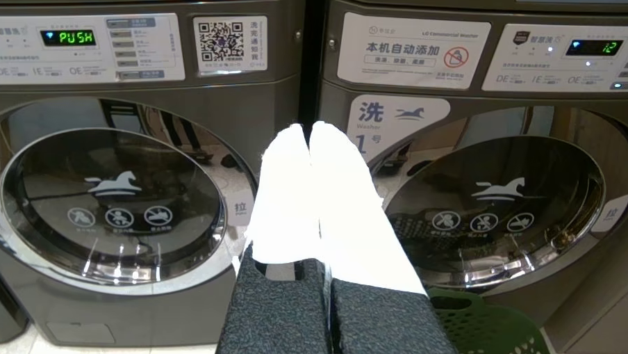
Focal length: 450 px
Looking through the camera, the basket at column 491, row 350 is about 116.9 cm away.
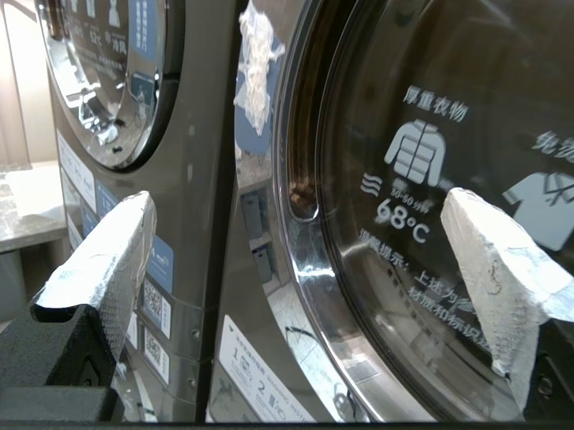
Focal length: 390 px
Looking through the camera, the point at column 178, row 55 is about 47.2 cm away.
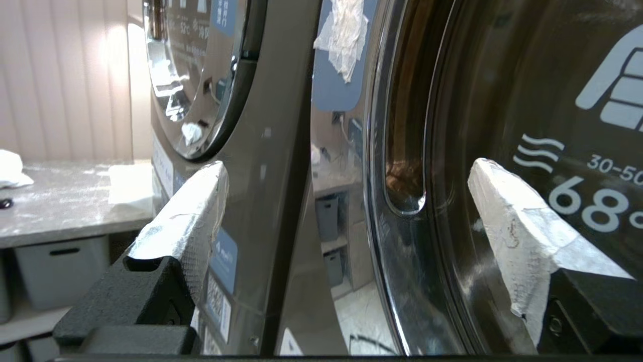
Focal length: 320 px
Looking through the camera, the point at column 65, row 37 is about 113.9 cm away.
